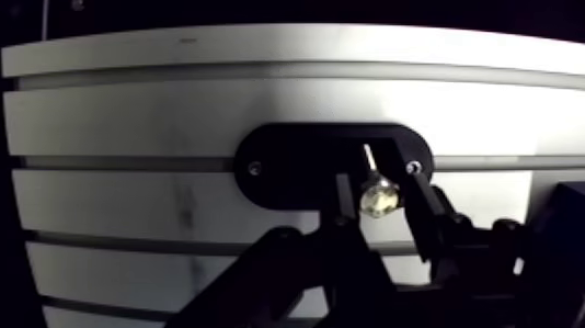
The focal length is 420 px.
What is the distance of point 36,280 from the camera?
0.810ft

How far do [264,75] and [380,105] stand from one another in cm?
6.3

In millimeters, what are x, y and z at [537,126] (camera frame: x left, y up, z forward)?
(-143, 21, 215)

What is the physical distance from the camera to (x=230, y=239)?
23.4 cm

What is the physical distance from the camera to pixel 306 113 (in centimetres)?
21.8

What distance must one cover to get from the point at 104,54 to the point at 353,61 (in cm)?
13.8

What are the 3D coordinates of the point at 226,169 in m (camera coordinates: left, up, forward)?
(0.036, -0.003, 0.230)

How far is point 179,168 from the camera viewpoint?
23.1cm

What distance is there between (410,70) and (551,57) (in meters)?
0.089

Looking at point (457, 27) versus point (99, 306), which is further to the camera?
point (99, 306)

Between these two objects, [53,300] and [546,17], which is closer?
[546,17]

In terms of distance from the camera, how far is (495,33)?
0.206 metres

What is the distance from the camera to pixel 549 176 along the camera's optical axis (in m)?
0.221

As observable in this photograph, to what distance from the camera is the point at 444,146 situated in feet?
0.720

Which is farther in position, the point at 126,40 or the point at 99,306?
the point at 99,306

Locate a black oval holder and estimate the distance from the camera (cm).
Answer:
(293, 160), 21.1 cm

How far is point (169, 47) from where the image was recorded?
21.2cm

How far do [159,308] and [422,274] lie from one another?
0.164 m
